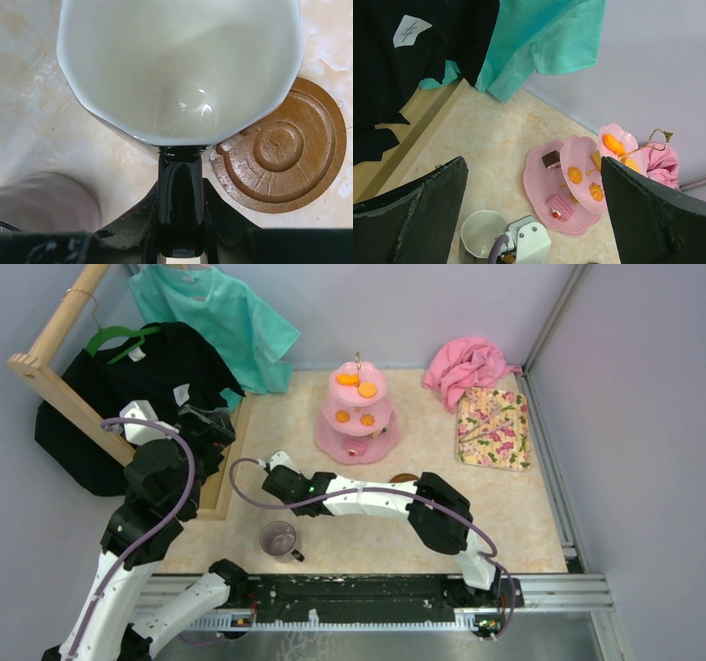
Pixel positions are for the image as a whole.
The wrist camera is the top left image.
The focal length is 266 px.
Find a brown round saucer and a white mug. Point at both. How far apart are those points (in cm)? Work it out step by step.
Brown round saucer: pixel (282, 146), depth ~ 21.0 cm
White mug: pixel (178, 64), depth ~ 15.5 cm
Gap across the image ~ 9.3 cm
Depth gap = 21.0 - 15.5 = 5.5 cm
Distance = sqrt(gap across the image**2 + depth gap**2) = sqrt(9.3**2 + 5.5**2) = 10.8 cm
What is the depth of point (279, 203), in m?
0.215
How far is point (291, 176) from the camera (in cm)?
21.3
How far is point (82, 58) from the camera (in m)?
0.099
